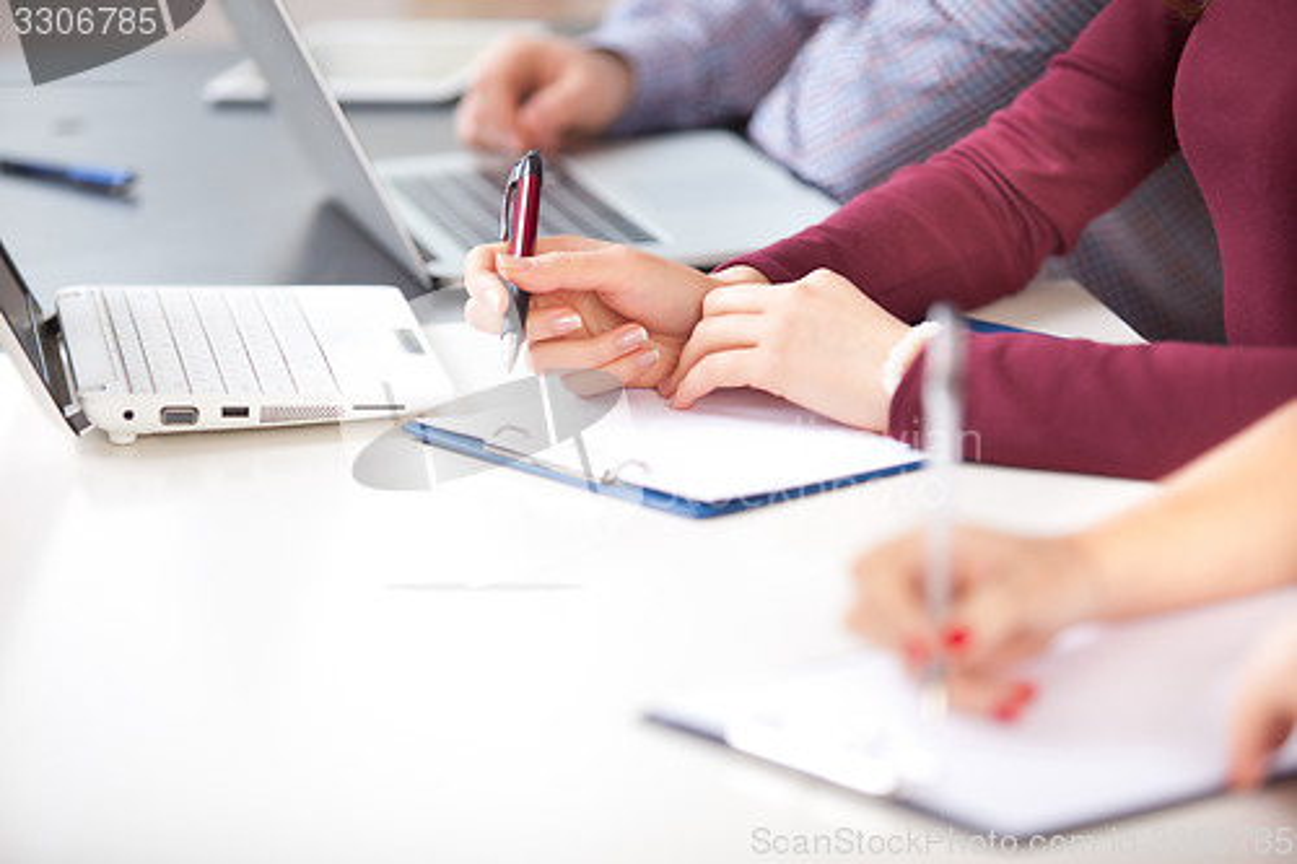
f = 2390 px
The blue clipboard at 636,489 is how far from the camera, in m?
Answer: In camera coordinates, the blue clipboard at 636,489 has a depth of 1.40 metres.
Checking: how far is the laptop keyboard at 483,208 from my camera right now, in m?
Answer: The laptop keyboard at 483,208 appears at a camera distance of 1.97 metres.
Does the red pen at 520,245 sit beyond the 0.8 metres mark from the camera? True or false?
Answer: True.
What distance is the document on desk at 670,447 from the camera at, in m?
Answer: The document on desk at 670,447 has a depth from the camera of 1.44 metres.
What's the z-distance of pixel 444,605 from the camera, in m?
Answer: The camera is separated from pixel 444,605 by 1.31 metres.
Distance of pixel 709,647 from the lens, in m?
Answer: Pixel 709,647 lies at roughly 1.23 metres from the camera.
How far into the scene is pixel 190,263, counting from the camera, in m?
Answer: Along the camera's viewing axis, pixel 190,263 is 1.82 metres out.
Now find how far the laptop keyboard at 483,208 is from the red pen at 520,245. Answer in m.
Answer: The distance of the red pen at 520,245 from the laptop keyboard at 483,208 is about 0.47 metres.
